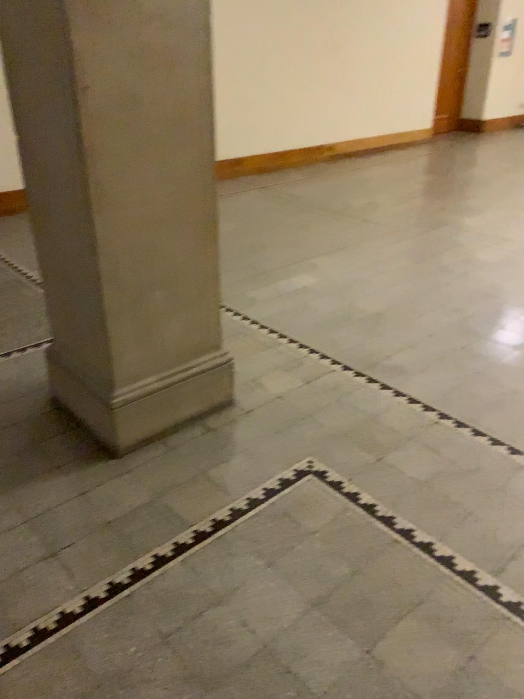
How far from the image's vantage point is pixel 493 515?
207 cm

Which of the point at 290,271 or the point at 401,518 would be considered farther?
the point at 290,271

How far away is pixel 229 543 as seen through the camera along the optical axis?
1.96 metres

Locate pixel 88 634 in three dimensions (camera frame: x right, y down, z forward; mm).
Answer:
(-486, 797, 1656)

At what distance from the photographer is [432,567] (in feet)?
6.10

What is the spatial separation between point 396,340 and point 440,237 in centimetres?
194

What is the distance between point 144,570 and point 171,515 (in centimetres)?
26

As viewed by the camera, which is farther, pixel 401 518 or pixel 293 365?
pixel 293 365

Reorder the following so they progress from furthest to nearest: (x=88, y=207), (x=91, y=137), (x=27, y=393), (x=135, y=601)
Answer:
1. (x=27, y=393)
2. (x=88, y=207)
3. (x=91, y=137)
4. (x=135, y=601)

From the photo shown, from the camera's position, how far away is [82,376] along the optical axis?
8.30ft

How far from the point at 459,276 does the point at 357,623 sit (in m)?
2.98

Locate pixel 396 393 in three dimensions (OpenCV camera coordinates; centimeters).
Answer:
(63, 21, 277)

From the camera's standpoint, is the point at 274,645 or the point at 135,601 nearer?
the point at 274,645

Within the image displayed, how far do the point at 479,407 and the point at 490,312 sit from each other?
3.69 ft

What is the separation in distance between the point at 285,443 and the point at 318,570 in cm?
67

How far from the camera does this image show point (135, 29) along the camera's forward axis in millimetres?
1785

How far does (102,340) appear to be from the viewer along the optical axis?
7.26 ft

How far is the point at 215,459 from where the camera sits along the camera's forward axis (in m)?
2.35

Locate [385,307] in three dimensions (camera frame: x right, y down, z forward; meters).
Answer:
(0.77, -0.26, 3.65)

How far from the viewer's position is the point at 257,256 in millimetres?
4412

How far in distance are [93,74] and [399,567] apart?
5.89ft

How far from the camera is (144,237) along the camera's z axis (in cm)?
210

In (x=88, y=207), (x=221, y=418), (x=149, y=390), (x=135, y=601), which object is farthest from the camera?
(x=221, y=418)
